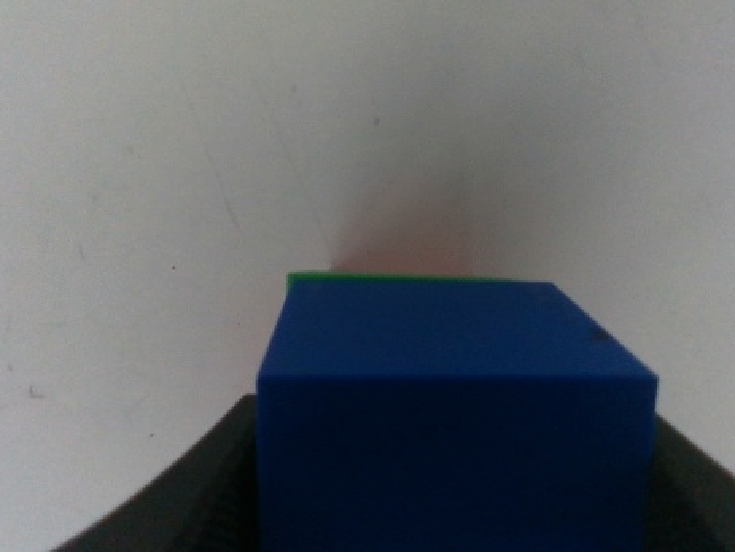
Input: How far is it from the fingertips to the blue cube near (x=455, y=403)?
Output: 1.0 in
